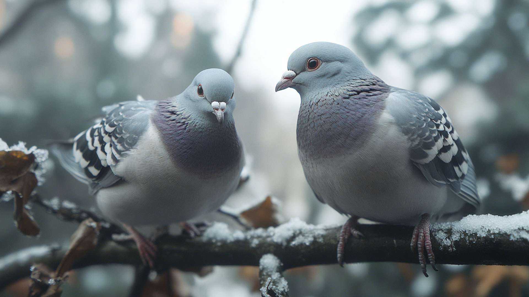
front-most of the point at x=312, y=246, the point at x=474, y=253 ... point at x=474, y=253
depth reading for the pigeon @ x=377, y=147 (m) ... 0.392
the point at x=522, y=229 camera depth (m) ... 0.360
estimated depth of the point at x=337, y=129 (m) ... 0.403
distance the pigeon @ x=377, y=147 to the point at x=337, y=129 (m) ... 0.033
